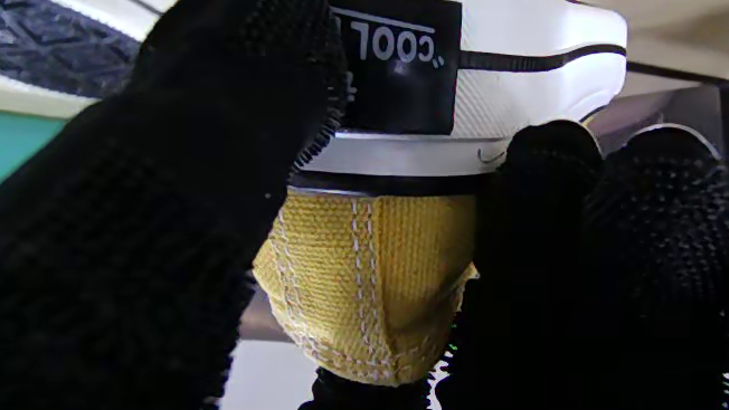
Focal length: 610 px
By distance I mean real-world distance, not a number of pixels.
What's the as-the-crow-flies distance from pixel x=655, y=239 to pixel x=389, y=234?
Just about 1.8 inches.
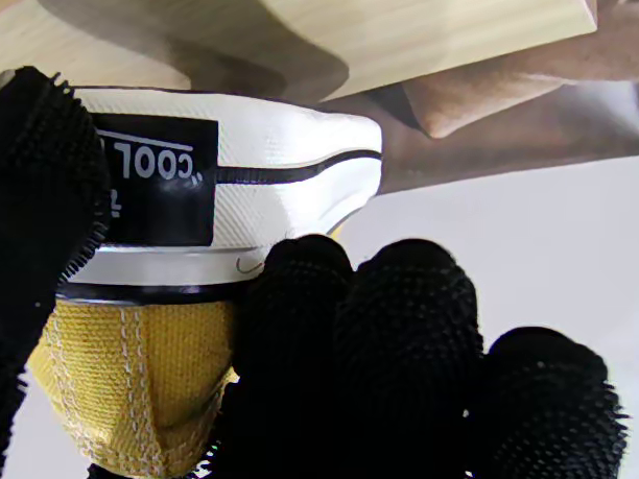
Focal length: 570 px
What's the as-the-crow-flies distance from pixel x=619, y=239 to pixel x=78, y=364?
Just about 13.7 inches.
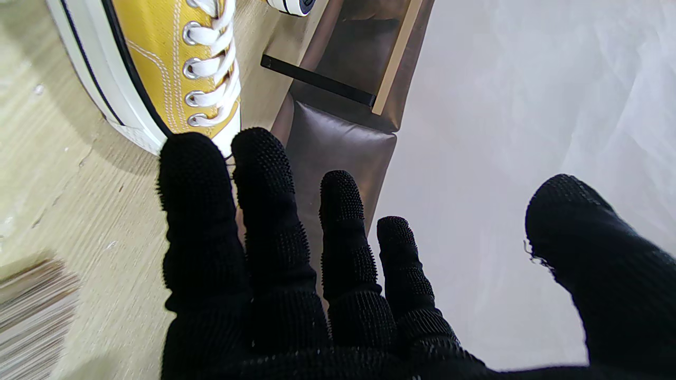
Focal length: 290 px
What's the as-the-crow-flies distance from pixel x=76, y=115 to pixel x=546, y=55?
Just about 31.5 inches.
